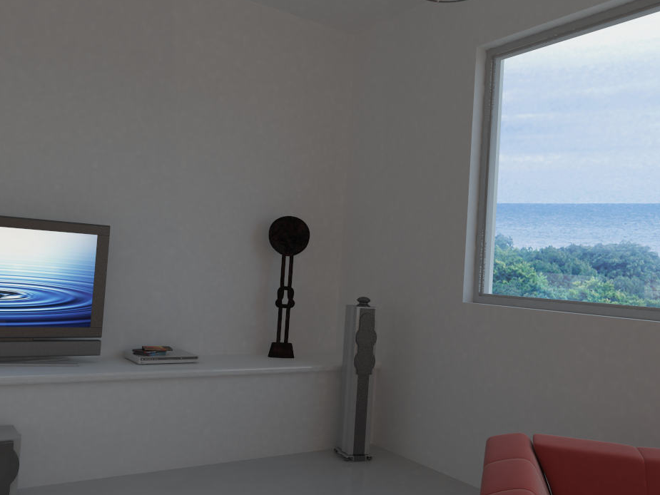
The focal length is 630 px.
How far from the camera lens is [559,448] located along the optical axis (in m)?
2.42

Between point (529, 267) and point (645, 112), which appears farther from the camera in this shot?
point (529, 267)

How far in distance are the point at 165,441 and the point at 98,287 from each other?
3.62 feet

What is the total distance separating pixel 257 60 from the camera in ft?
16.9

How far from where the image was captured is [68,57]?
14.3 ft

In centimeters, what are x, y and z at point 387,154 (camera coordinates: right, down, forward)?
(47, -76, 519)

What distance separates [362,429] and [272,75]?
2908 millimetres

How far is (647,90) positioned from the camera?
3.51 m

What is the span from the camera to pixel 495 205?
436cm

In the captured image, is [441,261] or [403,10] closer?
[441,261]

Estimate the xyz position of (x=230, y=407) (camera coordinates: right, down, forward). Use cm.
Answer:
(-69, 111, 438)

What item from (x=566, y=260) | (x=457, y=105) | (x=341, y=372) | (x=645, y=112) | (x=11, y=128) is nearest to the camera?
(x=645, y=112)

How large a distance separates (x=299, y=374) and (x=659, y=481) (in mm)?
2797

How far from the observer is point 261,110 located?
204 inches

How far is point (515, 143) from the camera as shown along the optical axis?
168 inches

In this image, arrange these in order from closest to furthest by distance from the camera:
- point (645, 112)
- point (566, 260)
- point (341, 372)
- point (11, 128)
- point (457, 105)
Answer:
point (645, 112) → point (566, 260) → point (11, 128) → point (457, 105) → point (341, 372)

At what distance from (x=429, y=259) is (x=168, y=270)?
1955 millimetres

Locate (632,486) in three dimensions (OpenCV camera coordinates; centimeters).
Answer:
(110, 87, 229)

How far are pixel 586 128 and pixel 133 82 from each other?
3.12 metres

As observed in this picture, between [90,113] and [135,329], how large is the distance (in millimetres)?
1565

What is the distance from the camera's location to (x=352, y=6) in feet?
16.7

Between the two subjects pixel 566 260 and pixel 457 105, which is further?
pixel 457 105

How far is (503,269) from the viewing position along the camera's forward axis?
4265 mm
